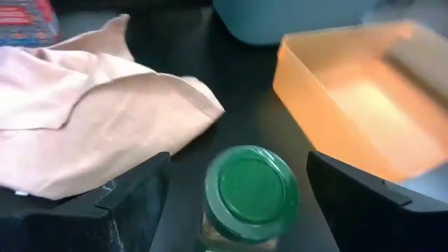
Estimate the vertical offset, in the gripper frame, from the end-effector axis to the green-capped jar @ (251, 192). down 0.8 centimetres
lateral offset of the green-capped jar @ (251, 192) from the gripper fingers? right 0.3 centimetres
